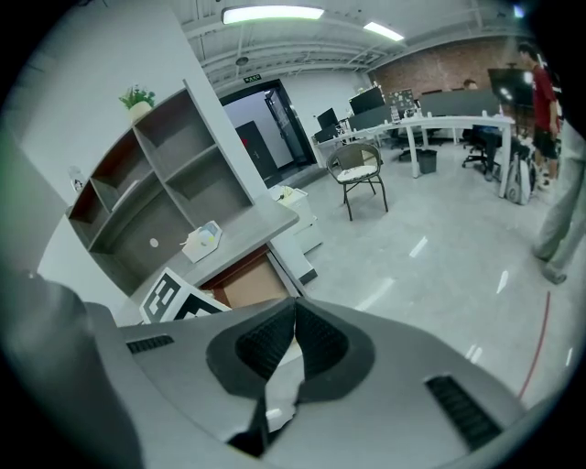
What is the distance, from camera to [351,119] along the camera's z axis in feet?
5.834

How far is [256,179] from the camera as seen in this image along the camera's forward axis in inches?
24.10

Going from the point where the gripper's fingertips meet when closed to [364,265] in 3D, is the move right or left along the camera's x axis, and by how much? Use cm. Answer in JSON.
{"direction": "right", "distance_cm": 48.9}

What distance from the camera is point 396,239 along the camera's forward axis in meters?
0.925

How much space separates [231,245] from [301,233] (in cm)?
83.9

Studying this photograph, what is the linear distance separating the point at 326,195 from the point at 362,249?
132.9 centimetres

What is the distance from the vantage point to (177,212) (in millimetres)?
511

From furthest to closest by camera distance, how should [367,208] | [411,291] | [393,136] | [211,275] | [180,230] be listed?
1. [393,136]
2. [367,208]
3. [411,291]
4. [180,230]
5. [211,275]

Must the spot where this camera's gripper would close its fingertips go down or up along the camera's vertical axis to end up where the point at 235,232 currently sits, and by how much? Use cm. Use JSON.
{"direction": "up", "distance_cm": 5.2}

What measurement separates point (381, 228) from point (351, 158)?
2.686 feet

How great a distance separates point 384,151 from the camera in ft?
9.453

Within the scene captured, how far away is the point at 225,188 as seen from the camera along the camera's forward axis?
0.568 metres

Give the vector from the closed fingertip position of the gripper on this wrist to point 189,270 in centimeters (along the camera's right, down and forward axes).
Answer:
(-27.5, 4.9, 19.7)

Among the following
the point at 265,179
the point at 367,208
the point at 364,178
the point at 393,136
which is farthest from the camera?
the point at 265,179

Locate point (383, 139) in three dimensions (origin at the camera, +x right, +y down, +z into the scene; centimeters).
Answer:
(259.8, -275.4, 325.5)

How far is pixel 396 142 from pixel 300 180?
2.816 metres

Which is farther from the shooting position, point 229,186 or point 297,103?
point 297,103

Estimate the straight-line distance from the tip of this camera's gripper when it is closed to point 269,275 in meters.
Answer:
0.258

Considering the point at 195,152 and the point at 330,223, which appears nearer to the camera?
the point at 195,152

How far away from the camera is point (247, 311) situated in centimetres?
8.0

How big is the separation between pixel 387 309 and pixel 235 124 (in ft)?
14.812

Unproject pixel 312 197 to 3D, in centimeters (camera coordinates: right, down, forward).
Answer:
(28.4, -59.1, 230.5)

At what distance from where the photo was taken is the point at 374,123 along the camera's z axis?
1489 mm

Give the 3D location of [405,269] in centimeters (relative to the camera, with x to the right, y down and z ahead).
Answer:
(69.1, 24.0, 72.4)

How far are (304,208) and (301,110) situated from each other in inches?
123.06

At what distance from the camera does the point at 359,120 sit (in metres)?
1.662
